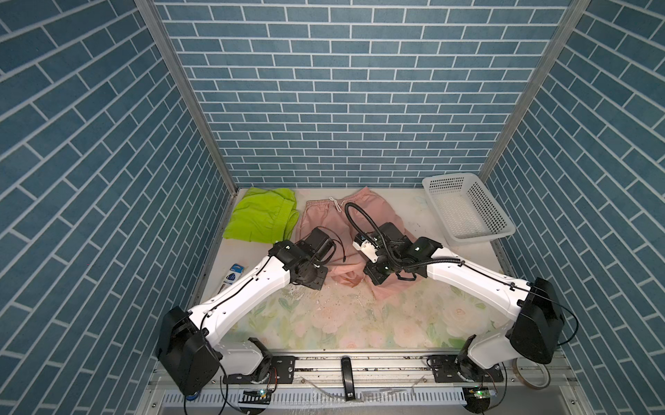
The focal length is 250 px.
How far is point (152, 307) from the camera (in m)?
0.75
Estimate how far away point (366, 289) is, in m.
0.91
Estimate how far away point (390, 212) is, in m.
1.15
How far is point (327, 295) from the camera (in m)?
0.91
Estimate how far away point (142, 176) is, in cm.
71.4
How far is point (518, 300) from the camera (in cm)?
44.3
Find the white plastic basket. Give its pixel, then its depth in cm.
(470, 213), 115.8 cm
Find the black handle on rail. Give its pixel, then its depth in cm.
(346, 367), 71.8 cm
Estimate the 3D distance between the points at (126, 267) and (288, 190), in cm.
64.4
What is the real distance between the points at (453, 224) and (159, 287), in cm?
110.5
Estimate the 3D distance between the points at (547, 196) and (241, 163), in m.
1.21
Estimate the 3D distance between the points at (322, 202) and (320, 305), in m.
0.47
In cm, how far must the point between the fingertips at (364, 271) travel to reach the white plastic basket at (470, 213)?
64.0
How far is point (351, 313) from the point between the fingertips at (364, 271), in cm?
17.0
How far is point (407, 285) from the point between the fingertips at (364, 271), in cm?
20.8
